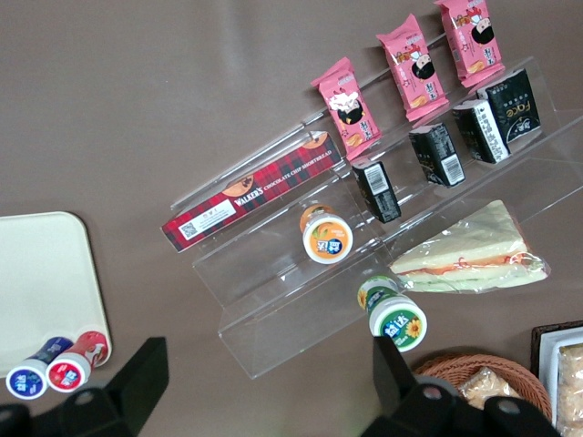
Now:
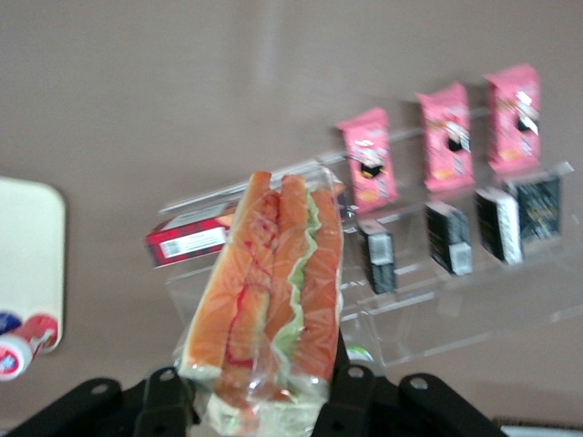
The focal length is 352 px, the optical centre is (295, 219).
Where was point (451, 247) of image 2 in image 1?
[442, 162]
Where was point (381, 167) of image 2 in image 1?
[359, 111]
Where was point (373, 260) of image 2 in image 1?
[373, 192]
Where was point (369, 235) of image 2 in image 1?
[363, 169]
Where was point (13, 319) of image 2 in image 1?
[65, 341]
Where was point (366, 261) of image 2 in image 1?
[368, 195]
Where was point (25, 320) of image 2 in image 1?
[75, 340]
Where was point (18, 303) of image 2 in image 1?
[66, 327]
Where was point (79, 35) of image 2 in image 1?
[58, 66]
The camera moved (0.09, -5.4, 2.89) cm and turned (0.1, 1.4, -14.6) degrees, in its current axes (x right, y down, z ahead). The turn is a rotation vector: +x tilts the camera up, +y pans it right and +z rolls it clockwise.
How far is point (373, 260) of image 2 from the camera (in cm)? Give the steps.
In image 1: (373, 192)
Lens distortion: small
Without the rotation = (373, 192) rotated by (-0.1, -1.4, 14.6) degrees = (368, 212)
Shift in y = 212 - 260 = -48 px
Pixels from centre = 212 - 219 = -7 px
Depth = (focal length · move down - pixels from centre · move ahead) / shift = (352 · (-5.4) - (-7) · 2.89) / (-48) = (-1900.8 - (-20.23)) / (-48) = -1880.57 / (-48) = 39.2 cm
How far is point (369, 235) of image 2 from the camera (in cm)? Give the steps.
In image 1: (363, 169)
Lens distortion: small
Without the rotation = (363, 169) rotated by (-0.1, -1.4, 14.6) degrees = (364, 187)
Shift in y = 187 - 235 = -48 px
Pixels from centre = 187 - 219 = -32 px
Depth = (focal length · move down - pixels from centre · move ahead) / shift = (352 · (-5.4) - (-32) · 2.89) / (-48) = (-1900.8 - (-92.48)) / (-48) = -1808.32 / (-48) = 37.7 cm
